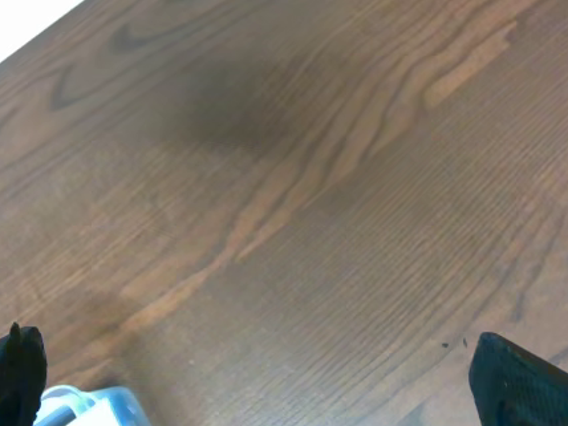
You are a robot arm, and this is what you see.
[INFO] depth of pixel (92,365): 373 millimetres
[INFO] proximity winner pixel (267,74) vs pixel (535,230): Pixel (535,230)
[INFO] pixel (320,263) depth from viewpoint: 376 millimetres
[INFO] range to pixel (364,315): 362 millimetres
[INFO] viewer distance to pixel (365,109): 406 millimetres
